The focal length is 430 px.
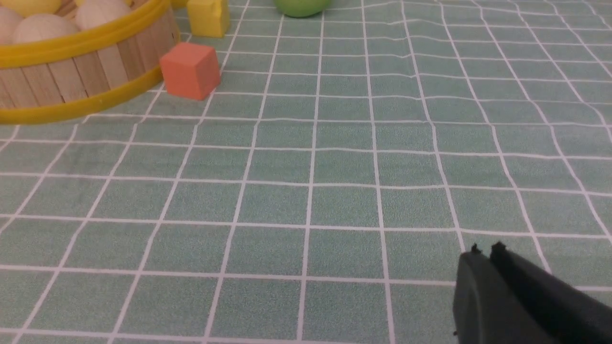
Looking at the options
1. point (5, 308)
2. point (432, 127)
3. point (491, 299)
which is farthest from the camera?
point (432, 127)

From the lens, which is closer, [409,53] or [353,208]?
[353,208]

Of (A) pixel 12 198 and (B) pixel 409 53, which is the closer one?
(A) pixel 12 198

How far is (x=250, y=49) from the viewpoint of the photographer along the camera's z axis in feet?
1.53

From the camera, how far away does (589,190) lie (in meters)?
0.28

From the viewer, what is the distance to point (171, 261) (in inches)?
10.19

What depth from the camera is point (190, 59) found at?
1.231ft

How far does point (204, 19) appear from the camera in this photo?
477mm

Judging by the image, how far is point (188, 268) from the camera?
0.831 feet

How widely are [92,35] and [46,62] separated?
0.04 meters

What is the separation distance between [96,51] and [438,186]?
0.948 ft

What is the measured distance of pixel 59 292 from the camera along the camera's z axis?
249 mm

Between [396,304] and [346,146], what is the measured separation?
0.14 meters

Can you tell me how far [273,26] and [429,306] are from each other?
1.275 feet

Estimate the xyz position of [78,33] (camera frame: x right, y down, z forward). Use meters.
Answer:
(-0.185, -0.115, 0.340)

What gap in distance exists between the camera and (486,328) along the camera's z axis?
0.261ft

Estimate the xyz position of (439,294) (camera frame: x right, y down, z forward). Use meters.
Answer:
(0.065, 0.060, 0.228)

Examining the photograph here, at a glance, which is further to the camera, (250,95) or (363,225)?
(250,95)

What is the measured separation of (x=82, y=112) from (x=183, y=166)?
0.12 meters

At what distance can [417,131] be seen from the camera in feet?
1.11

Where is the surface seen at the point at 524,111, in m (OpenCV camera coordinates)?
(0.172, -0.056, 0.357)

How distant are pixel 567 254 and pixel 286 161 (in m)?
0.19

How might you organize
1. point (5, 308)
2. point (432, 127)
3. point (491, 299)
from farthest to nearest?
point (432, 127), point (5, 308), point (491, 299)
